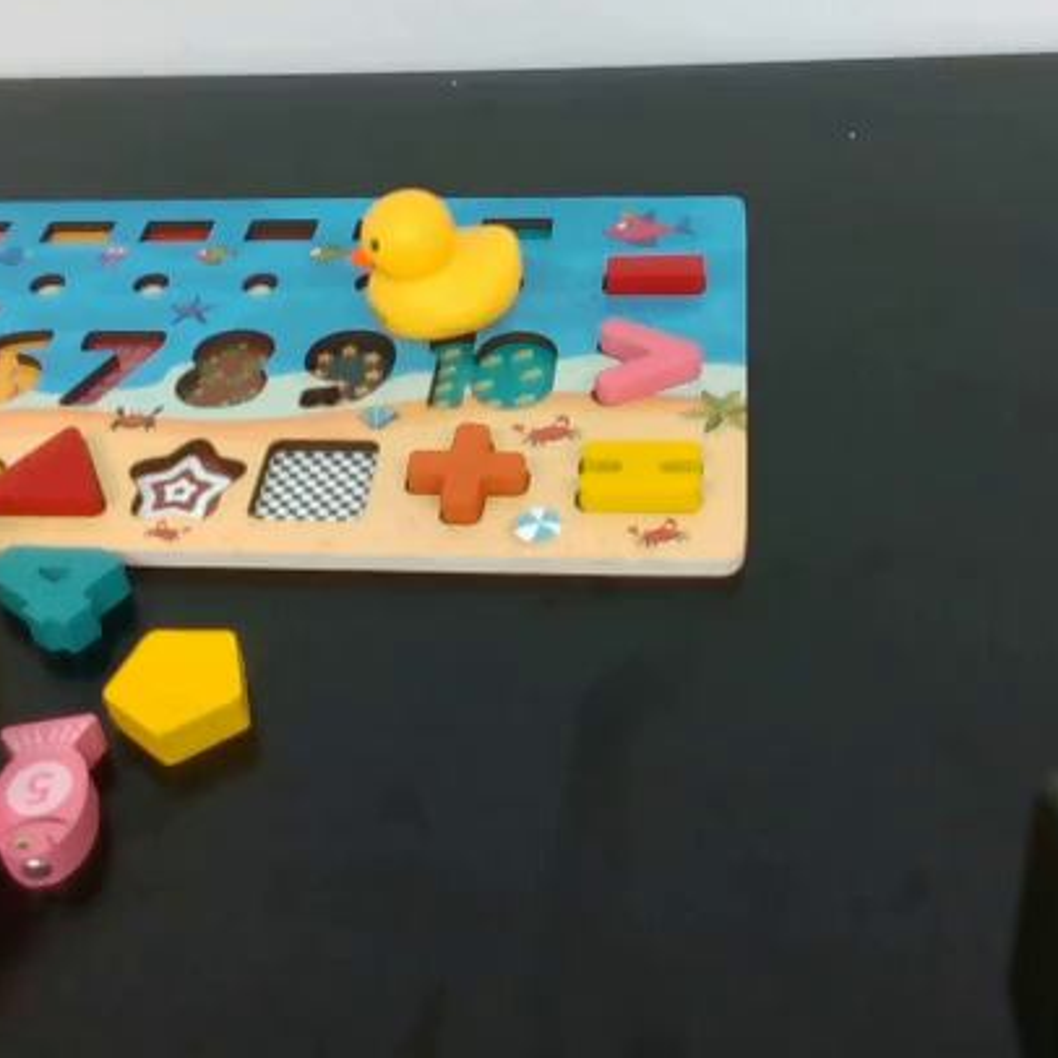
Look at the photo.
<question>Depth reading at the board at (207, 551)?
1. 58.7 cm
2. 26.4 cm
3. 39.4 cm
4. 87.6 cm</question>
<answer>3</answer>
<question>the pentagon at (181, 694), width
1. 11.5 cm
2. 3.0 cm
3. 5.9 cm
4. 1.6 cm</question>
<answer>2</answer>
<question>Judging from the image, how far is the board at (207, 551) from the pentagon at (181, 694)?
1. 21.8 cm
2. 11.0 cm
3. 2.8 cm
4. 5.6 cm</question>
<answer>4</answer>
